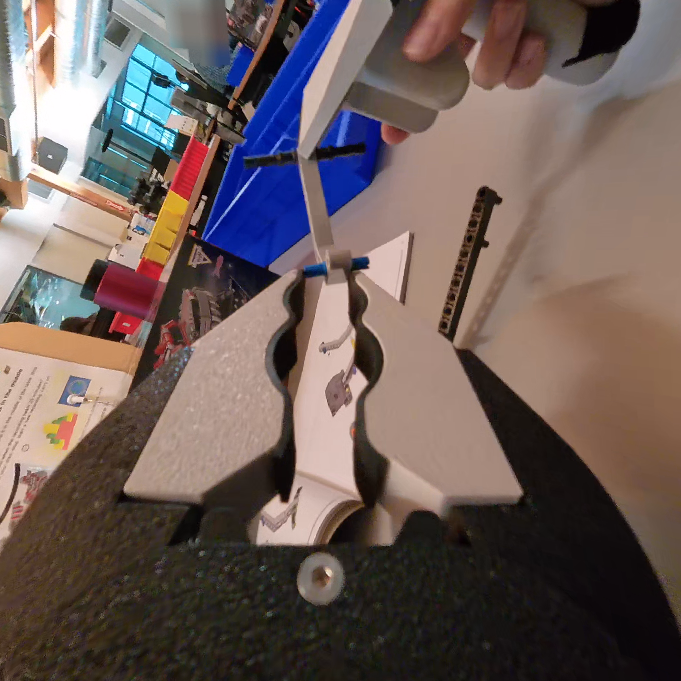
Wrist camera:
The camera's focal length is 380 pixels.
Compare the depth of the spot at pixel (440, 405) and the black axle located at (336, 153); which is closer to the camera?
spot at pixel (440, 405)

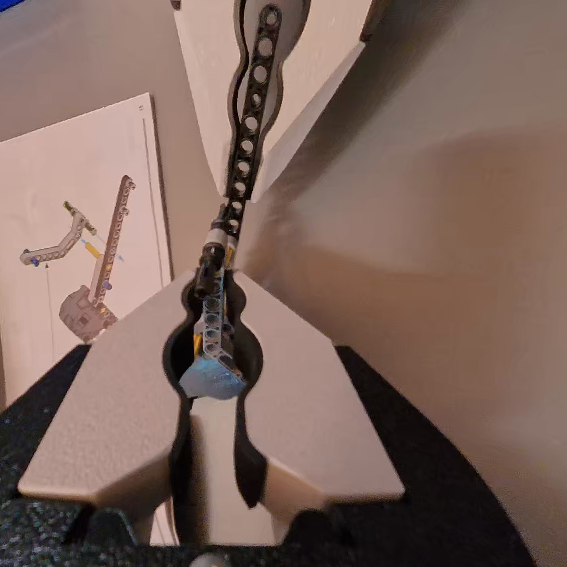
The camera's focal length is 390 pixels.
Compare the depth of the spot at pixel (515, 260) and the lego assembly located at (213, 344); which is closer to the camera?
lego assembly located at (213, 344)

